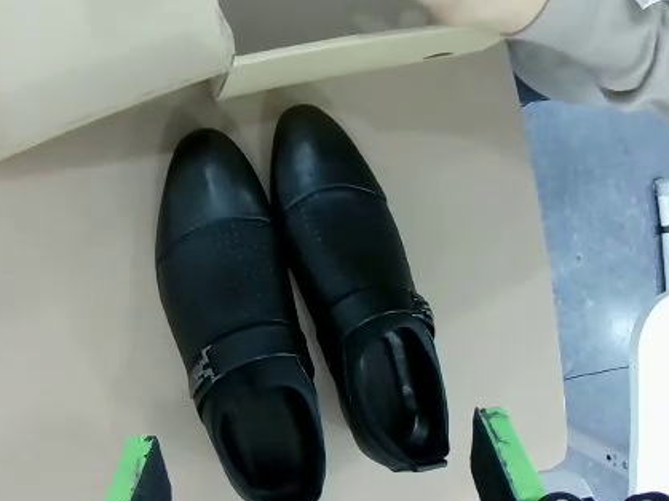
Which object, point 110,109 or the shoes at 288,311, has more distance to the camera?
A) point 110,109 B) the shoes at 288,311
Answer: B)
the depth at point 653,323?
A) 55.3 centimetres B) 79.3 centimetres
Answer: A)
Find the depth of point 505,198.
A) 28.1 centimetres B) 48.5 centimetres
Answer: B)
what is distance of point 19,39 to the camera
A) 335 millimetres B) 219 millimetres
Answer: A)
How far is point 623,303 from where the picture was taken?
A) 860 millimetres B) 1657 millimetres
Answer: B)
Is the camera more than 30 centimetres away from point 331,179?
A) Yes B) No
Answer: A)
